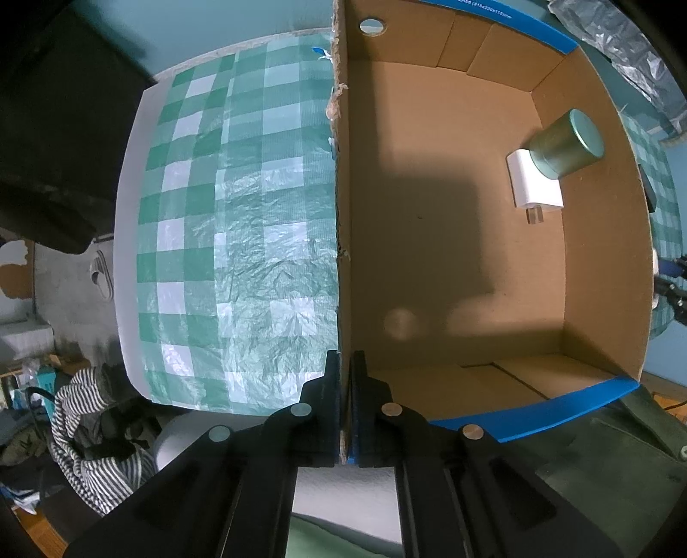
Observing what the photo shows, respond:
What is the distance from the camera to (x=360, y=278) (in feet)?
0.655

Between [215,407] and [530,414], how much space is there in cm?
24.9

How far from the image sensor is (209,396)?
211mm

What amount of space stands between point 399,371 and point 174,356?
0.207m

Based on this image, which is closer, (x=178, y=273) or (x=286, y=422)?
(x=286, y=422)

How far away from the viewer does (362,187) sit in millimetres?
197

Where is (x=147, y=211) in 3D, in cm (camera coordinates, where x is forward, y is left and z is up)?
(20.6, 19.8, 7.9)

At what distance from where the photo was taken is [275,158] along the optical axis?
0.201 m

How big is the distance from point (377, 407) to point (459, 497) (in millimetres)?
41

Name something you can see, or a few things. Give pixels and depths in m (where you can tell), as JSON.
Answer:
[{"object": "green tin", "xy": [565, 144]}, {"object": "cardboard box", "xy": [341, 214]}, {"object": "green-white checked cloth", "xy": [240, 240], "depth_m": 0.205}, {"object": "white plug charger", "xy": [535, 186], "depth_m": 0.166}]

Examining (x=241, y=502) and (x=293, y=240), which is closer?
(x=241, y=502)

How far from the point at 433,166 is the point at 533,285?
0.141 meters

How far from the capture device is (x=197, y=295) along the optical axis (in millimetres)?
208

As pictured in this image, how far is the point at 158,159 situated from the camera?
0.668ft

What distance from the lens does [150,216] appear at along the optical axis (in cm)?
20.6

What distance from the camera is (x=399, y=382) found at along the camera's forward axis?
0.579ft

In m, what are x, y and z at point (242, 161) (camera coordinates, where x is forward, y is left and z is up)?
(0.202, 0.087, 0.113)

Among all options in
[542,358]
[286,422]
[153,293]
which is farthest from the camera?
[153,293]
